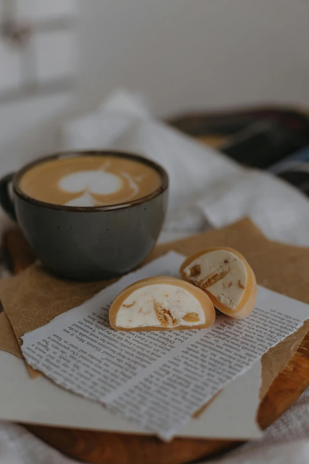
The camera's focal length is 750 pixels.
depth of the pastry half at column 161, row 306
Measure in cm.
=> Its depth is about 38cm.
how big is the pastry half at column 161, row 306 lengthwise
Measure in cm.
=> About 5cm, I think.
